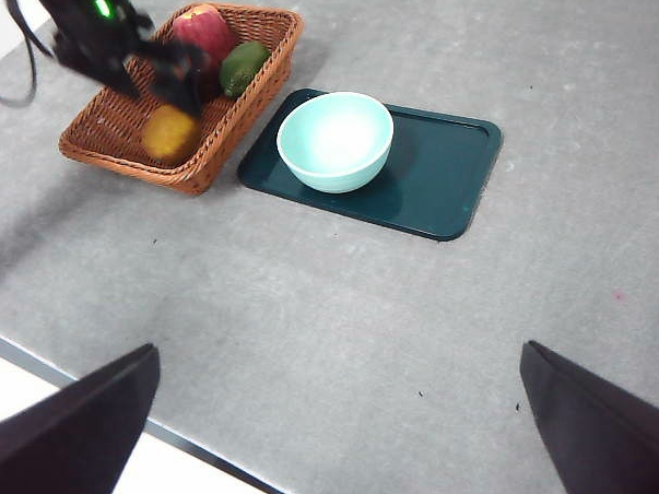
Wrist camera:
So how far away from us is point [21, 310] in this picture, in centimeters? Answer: approx. 51.7 centimeters
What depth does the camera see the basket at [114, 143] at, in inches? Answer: approx. 24.0 inches
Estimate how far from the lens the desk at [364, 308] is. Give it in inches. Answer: approx. 17.7 inches
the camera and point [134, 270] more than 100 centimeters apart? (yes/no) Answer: no
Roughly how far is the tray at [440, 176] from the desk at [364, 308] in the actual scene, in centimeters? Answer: approx. 16.9 centimeters
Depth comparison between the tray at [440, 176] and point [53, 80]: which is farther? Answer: point [53, 80]
